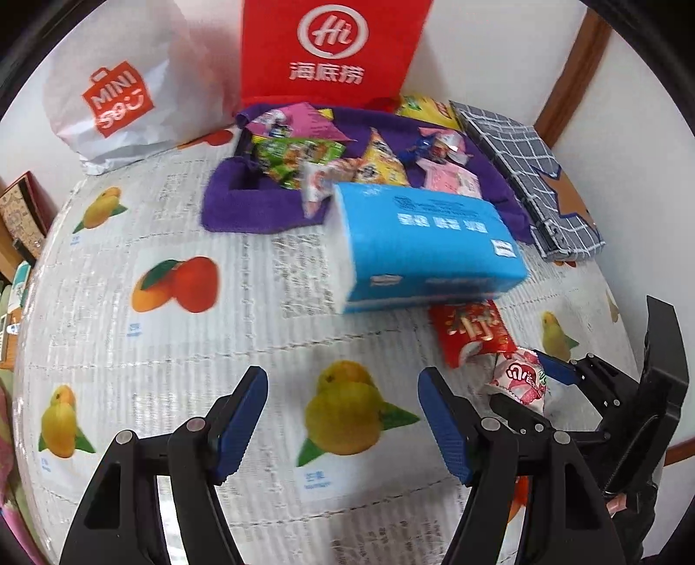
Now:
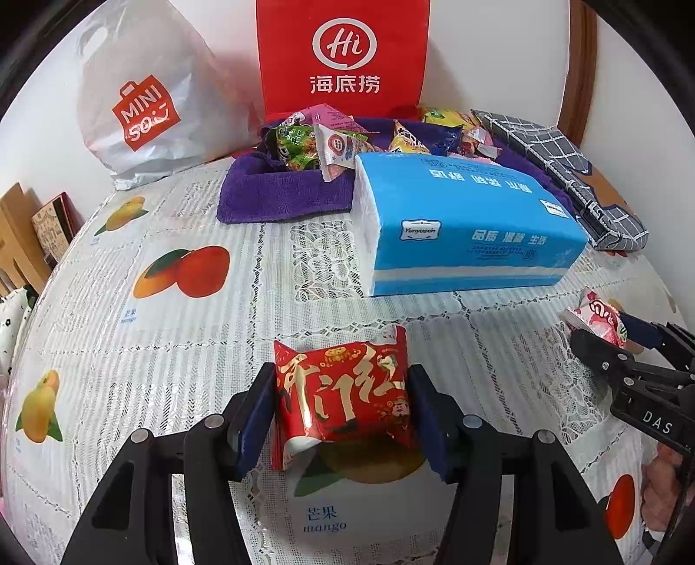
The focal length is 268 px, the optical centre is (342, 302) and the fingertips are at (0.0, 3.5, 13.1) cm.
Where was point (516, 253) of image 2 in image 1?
[463, 287]
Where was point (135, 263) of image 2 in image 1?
[126, 271]
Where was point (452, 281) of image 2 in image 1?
[407, 303]
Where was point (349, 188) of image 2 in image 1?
[323, 207]
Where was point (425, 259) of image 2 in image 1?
[387, 294]
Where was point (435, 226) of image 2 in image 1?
[397, 279]
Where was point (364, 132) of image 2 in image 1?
[341, 139]
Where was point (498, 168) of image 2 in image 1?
[462, 201]
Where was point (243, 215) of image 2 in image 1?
[226, 225]
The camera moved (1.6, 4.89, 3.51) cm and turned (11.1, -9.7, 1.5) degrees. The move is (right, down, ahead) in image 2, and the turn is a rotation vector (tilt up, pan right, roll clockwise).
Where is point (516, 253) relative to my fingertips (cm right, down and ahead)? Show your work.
Match in image 1: (463, 287)
Lens distortion: too large to triangulate
Estimated depth ≈ 13.0 cm
Right of the camera ≈ 10.1 cm
Down from the camera ≈ -2.8 cm
Offset = (right, down, depth) − fingertips = (10.1, -2.8, 13.0) − (0.0, 3.5, 13.1) = (10.1, -6.3, -0.1) cm
If I closed now, would that point be between the fingertips? no
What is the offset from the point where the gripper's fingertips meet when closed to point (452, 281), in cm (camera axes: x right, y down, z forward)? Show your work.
Match in image 1: (407, 303)
Lens distortion: small
Corrected for the turn = (407, 303) rotated by (-11.1, 9.7, -1.5) degrees = (460, 355)
Shift in y = 355 − 281 = 74 px
Pixels from centre = 355 − 302 = 53 px
Depth = (focal length × move down − pixels from centre × move ahead) / shift = (268 × 4.89 − 53 × 3.51) / 74 = (1310.52 − 186.03) / 74 = 1124.49 / 74 = 15.2 cm
Right of the camera ≈ 6.6 cm
Down from the camera ≈ -1.3 cm
Offset = (right, down, depth) − fingertips = (6.6, -1.3, 15.2) − (0.0, 3.5, 13.1) = (6.6, -4.8, 2.1) cm
If I closed now, would that point be between the fingertips? no
